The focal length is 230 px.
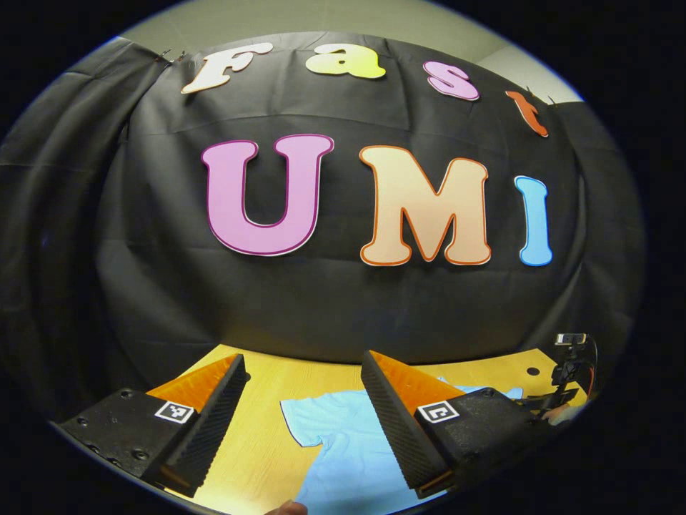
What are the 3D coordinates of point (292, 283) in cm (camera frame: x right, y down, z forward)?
(-11.2, 6.7, 50.1)

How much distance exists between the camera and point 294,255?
0.485 metres

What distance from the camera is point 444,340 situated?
1.734ft

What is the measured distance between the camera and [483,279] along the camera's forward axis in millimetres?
490

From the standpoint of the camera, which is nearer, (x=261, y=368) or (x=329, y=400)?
(x=329, y=400)

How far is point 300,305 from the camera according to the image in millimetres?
515

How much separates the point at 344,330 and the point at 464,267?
335 millimetres

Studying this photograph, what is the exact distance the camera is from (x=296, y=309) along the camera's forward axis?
517 millimetres

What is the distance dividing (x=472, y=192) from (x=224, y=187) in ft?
1.919

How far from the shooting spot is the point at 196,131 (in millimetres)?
426

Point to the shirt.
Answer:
[343, 443]

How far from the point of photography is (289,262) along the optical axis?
0.488 meters

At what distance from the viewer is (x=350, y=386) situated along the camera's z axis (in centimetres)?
45.5

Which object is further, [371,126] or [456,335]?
[456,335]

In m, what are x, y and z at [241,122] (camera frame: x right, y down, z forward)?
(-0.233, -0.384, 0.431)

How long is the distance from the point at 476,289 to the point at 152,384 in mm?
1088

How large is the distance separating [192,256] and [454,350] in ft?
2.486
